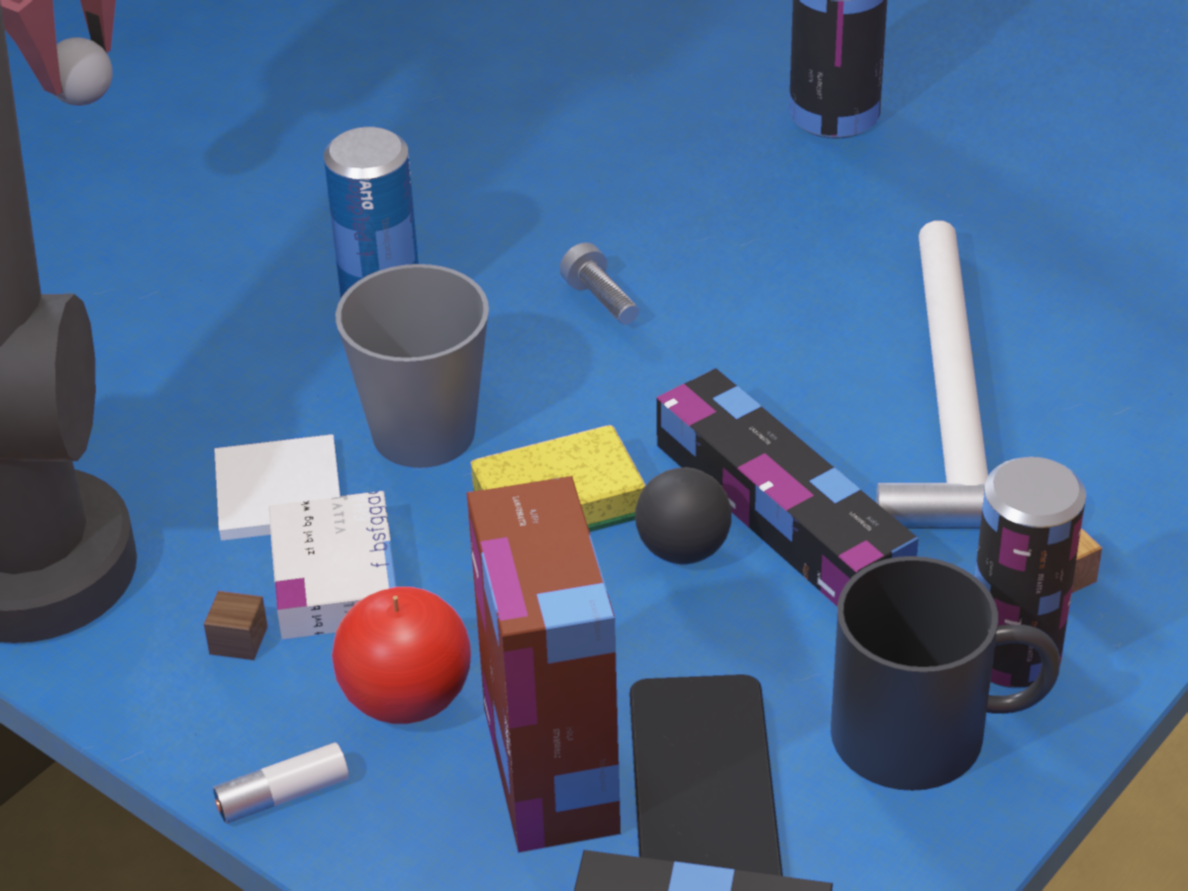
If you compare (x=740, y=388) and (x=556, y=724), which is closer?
(x=556, y=724)

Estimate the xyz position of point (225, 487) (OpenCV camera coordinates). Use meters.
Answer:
(-0.224, 0.026, 1.506)

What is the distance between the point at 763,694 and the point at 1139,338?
398 mm

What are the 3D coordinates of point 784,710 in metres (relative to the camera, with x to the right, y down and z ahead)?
(0.106, 0.147, 1.373)

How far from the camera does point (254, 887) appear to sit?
131.4 centimetres

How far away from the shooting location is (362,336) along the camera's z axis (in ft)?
4.989

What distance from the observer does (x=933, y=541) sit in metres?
1.469

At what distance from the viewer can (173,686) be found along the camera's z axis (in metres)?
1.398

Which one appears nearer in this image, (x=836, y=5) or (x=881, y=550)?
(x=881, y=550)

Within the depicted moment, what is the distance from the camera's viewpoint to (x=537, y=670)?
1.213 metres

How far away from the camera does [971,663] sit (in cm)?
127.3

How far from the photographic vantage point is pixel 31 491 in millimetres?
1383

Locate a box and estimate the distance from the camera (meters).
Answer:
(546,661), 1.210 meters

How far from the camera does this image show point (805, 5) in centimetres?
170.9

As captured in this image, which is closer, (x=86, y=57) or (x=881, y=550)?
(x=881, y=550)

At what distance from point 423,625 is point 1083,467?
1.437 feet

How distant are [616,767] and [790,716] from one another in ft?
0.452

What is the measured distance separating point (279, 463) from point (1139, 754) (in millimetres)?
543
